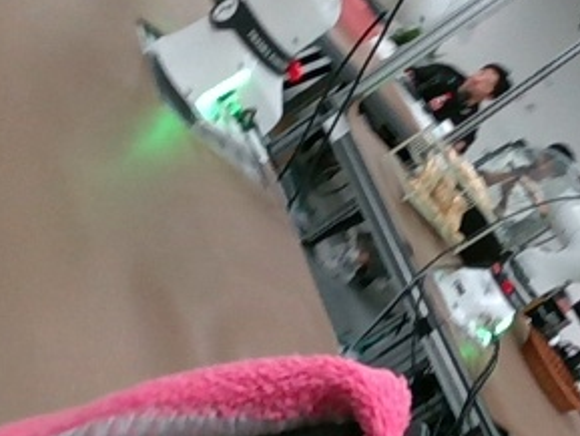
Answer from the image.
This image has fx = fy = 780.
The distance between the lens and the surface at (398,218) is 188.8 cm.
The depth of the surface at (73,366) is 59.0 cm.
The distance between the lens and the surface at (354,388) is 15.4 cm.
The actual distance between the surface at (231,93) and the surface at (73,366) is close to 58.7 cm.
The surface at (231,93) appears at a camera distance of 110.3 cm.
For the surface at (448,161) versus the surface at (484,354), the deeper object is the surface at (448,161).
Measured from the camera, the surface at (13,320) is 57.0 cm away.
